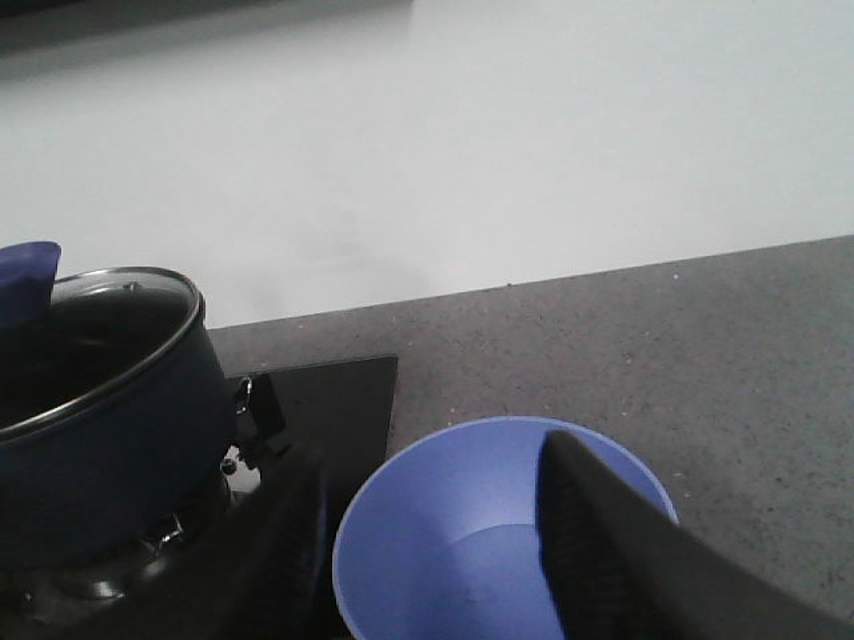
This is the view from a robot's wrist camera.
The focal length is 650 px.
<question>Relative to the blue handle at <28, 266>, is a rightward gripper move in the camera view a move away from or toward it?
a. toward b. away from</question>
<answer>b</answer>
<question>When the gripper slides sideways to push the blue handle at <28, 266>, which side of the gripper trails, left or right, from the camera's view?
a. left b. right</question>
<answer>b</answer>
